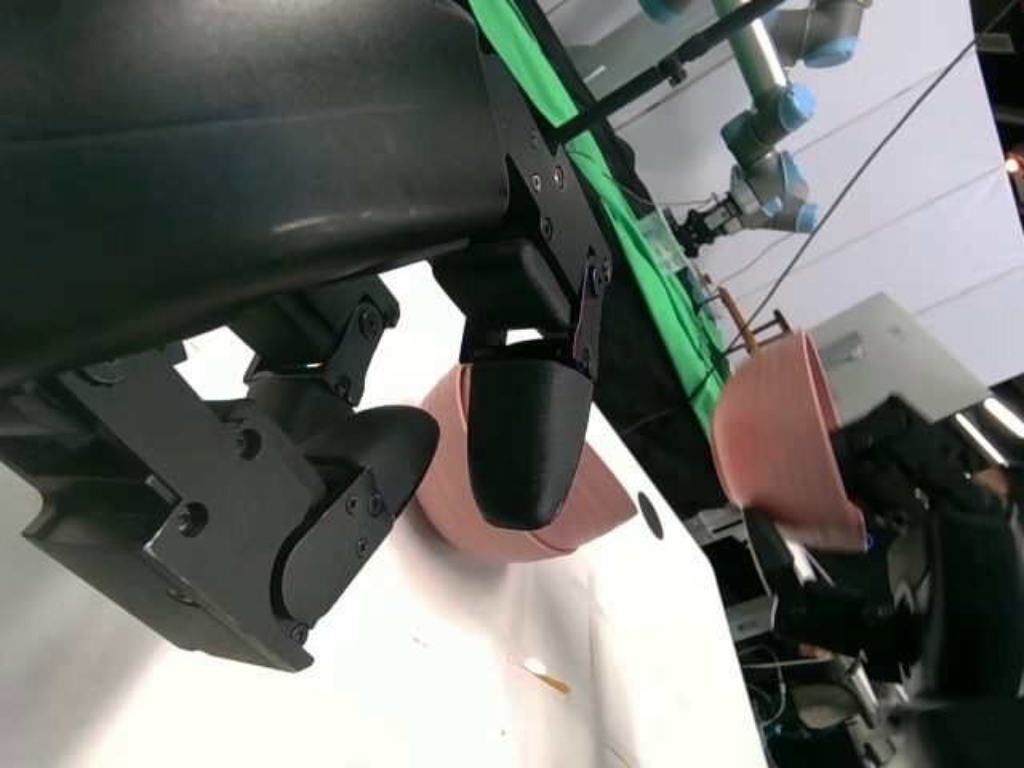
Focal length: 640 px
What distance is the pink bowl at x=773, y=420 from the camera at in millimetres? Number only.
317
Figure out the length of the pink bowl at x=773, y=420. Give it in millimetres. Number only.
100
